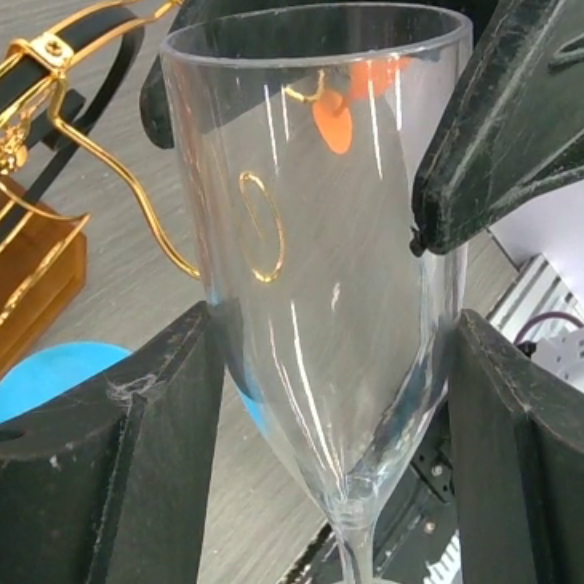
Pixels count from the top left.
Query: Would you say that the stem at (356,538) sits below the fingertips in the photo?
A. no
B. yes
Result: B
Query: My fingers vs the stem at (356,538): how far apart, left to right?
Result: right by 0.6 cm
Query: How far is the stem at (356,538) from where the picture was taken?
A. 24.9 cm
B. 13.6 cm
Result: B
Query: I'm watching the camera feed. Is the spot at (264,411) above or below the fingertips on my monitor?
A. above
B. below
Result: B
